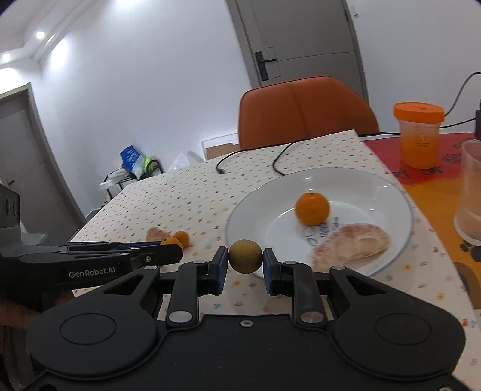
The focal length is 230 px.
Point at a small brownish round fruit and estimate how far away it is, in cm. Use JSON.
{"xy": [245, 256], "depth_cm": 13.0}
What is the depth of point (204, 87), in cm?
160.1
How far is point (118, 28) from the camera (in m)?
1.314
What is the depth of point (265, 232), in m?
0.275
